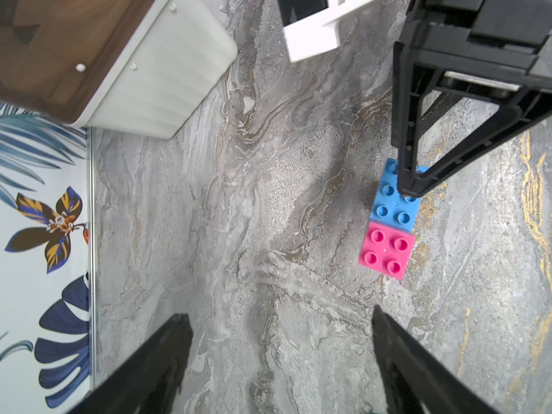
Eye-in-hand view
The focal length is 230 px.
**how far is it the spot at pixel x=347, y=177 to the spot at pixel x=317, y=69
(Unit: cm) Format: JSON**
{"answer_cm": 12.6}

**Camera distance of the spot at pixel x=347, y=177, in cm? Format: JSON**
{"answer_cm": 26.7}

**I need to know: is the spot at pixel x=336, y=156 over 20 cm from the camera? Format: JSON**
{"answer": true}

